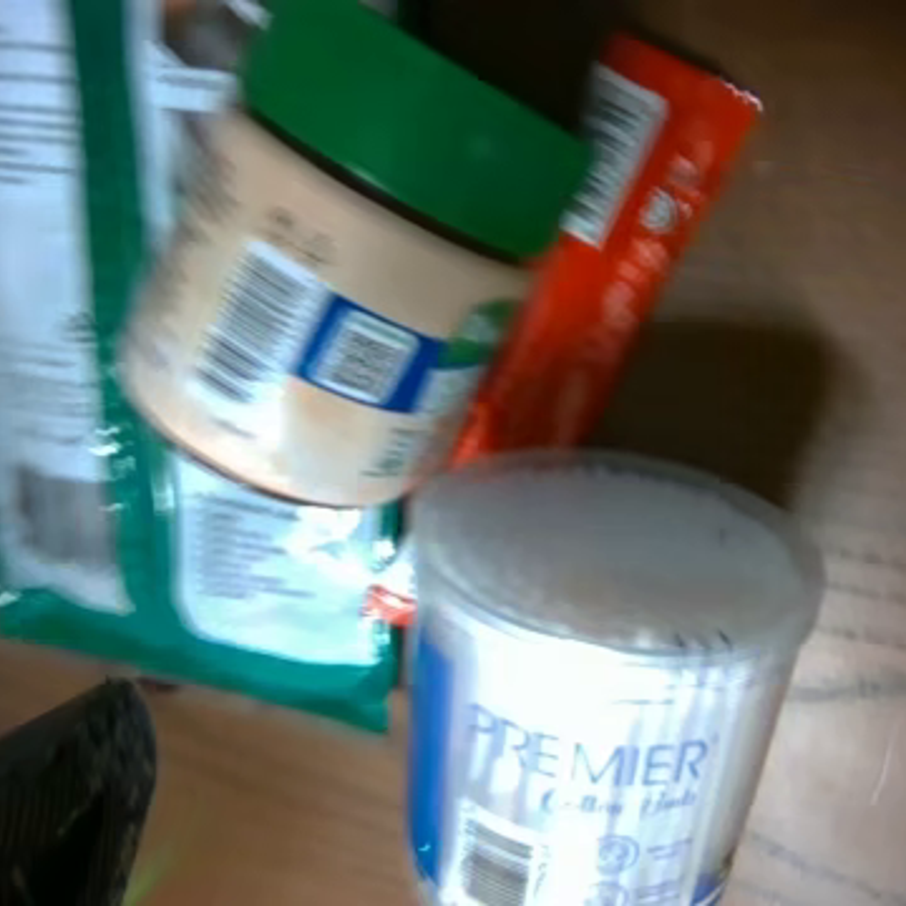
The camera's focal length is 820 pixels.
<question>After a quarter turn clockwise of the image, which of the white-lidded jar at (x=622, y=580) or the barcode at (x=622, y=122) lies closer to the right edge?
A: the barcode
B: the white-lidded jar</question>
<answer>A</answer>
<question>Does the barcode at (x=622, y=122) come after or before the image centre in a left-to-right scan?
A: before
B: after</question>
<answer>B</answer>
